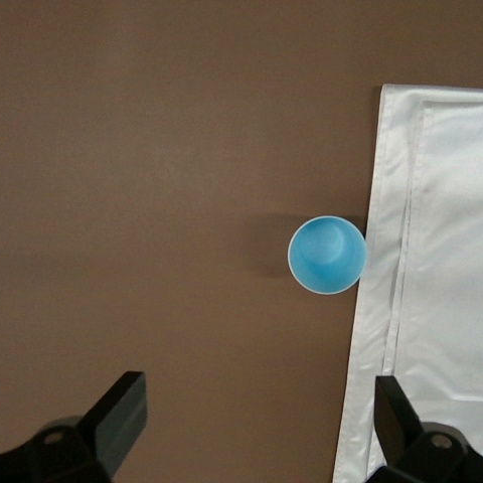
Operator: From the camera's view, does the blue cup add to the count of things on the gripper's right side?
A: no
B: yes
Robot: B
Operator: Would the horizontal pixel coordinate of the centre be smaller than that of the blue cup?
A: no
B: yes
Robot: B
